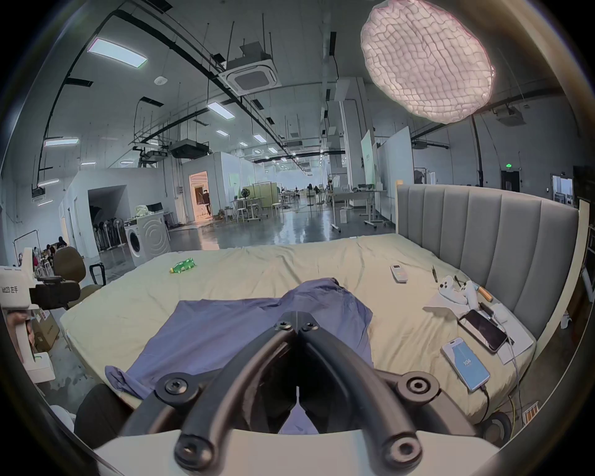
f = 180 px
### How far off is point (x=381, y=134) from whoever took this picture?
roughly 5898 millimetres

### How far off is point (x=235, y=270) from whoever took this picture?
roughly 864 millimetres

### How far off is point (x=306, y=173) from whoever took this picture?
roughly 7053 millimetres

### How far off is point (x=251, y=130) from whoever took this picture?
roughly 6621 millimetres

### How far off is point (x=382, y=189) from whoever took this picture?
roughly 3545 millimetres

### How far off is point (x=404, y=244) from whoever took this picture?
roughly 905 millimetres

